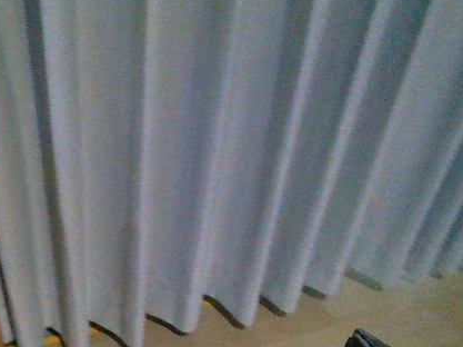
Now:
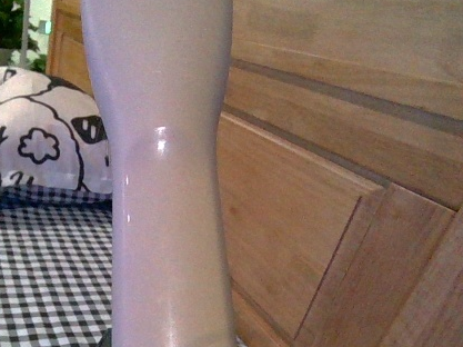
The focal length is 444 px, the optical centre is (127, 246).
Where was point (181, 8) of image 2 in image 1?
moved
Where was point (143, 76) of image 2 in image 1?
moved
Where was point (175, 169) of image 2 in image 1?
moved
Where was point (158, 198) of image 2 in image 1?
moved
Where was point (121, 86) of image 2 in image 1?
moved
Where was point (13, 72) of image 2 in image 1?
out of view
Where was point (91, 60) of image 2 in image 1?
moved
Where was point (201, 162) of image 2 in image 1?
moved
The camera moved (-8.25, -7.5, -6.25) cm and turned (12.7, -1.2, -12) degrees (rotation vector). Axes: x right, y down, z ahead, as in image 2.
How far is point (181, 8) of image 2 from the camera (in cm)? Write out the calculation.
In image 1: it moved, so can't triangulate
Estimated depth ≈ 10.3 cm
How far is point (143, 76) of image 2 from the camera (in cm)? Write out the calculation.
In image 1: it moved, so can't triangulate
Estimated depth ≈ 10.0 cm
